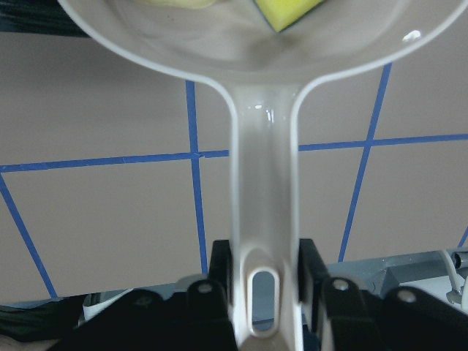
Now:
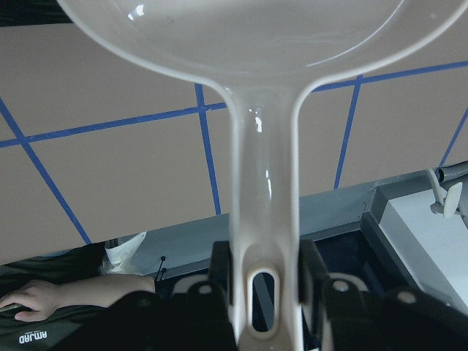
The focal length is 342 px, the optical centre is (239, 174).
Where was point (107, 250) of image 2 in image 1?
[85, 308]
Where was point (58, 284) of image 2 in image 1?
[23, 341]
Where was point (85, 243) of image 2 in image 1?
[49, 295]
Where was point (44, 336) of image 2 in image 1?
out of view
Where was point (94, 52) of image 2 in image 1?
[83, 82]
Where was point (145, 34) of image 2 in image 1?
[96, 25]
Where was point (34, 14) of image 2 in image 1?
[4, 21]
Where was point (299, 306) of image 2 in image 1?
moved
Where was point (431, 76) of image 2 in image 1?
[448, 145]
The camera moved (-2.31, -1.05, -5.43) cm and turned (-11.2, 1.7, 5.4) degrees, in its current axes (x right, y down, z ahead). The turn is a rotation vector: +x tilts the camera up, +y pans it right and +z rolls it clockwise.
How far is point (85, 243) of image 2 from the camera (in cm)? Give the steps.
Same point in image 1: (49, 295)
Lens distortion: small
With the camera's turn undone = (49, 295) rotated by (11.2, -1.7, -5.4) degrees = (55, 242)
Parallax in x = 55 - 85 = -30 px
Pixels from centre = 55 - 239 = -184 px
Depth = (focal length * move right - pixels from centre * move ahead) / parallax = (342 * (-2.31) - (-184) * (-5.43)) / (-30) = (-790.02 - 999.12) / (-30) = -1789.14 / (-30) = 59.6 cm
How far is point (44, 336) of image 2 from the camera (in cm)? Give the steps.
Same point in image 1: out of view, so can't triangulate
Depth by eye ~ 92.1 cm
